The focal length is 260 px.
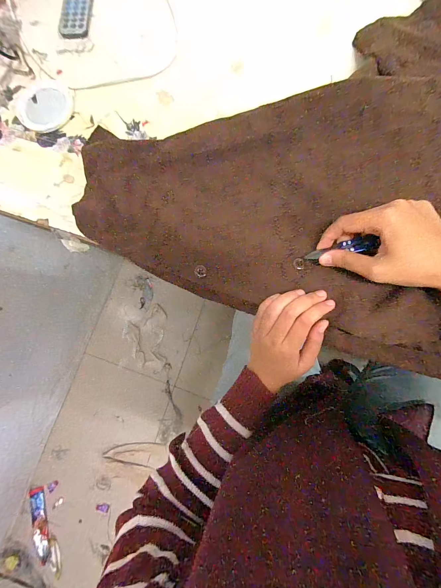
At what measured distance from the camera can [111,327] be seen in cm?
105.1

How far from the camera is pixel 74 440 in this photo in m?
0.989

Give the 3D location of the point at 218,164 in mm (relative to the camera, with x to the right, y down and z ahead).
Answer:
(-2, -149, 305)

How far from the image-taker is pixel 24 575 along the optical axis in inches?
35.64

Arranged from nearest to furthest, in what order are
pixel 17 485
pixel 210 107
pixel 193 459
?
pixel 193 459 → pixel 210 107 → pixel 17 485

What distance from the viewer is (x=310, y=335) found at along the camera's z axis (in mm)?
285

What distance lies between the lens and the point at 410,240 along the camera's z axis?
22.5 cm

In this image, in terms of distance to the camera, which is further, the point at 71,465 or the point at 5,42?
the point at 71,465

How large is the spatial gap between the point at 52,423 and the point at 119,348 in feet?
1.149

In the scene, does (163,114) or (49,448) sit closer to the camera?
(163,114)

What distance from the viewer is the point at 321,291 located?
0.282 meters

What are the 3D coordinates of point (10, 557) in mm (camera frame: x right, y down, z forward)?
(-773, 971, 973)

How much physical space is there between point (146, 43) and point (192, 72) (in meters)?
0.080

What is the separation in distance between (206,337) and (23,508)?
2.931ft

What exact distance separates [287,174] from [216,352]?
826 millimetres

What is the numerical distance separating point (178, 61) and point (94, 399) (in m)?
1.059

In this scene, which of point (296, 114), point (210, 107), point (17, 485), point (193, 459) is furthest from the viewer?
point (17, 485)

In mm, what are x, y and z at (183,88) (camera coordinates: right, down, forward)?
(-48, -272, 349)

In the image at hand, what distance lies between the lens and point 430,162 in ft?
0.869

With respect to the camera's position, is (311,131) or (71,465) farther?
(71,465)

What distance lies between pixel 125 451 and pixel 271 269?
1016 millimetres

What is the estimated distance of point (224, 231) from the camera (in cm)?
30.0

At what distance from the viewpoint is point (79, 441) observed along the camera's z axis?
0.987 metres
